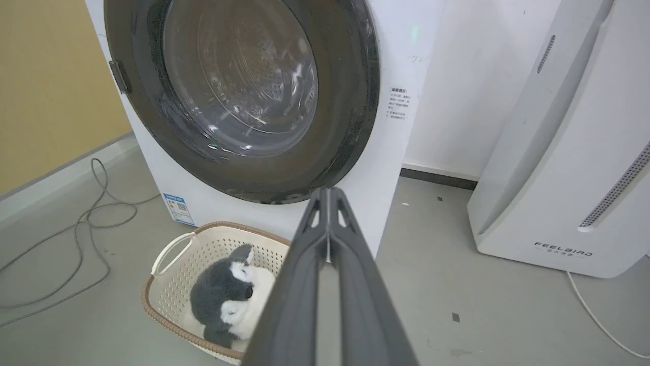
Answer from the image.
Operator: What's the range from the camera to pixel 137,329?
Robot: 534 millimeters
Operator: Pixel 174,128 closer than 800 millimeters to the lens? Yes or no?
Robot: yes
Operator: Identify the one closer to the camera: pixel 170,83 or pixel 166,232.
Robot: pixel 170,83
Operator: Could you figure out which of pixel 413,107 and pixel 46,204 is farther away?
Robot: pixel 46,204
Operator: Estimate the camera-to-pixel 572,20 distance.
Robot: 456 millimeters
